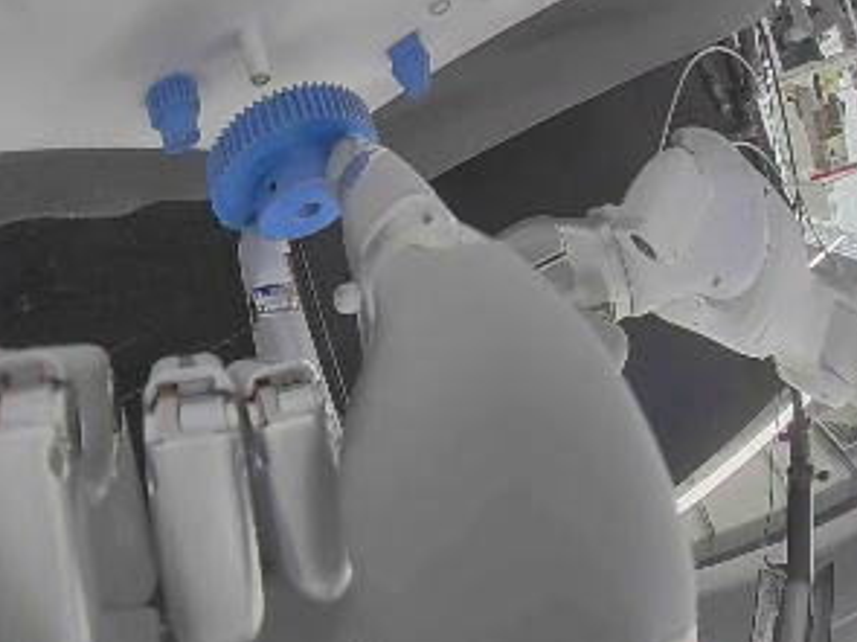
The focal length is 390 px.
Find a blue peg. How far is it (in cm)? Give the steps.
Position in the image: (172, 108)
Edge pixels: (172, 74), (172, 152)
Size in pixels = 152 - 74 = 78 px
Actual size ≈ 2.6 cm
Depth = focal length × actual size / size in pixels = 390 × 2.6 / 78 = 13.0 cm
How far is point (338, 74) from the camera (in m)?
0.205
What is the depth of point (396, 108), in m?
0.302
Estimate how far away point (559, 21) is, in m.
0.242
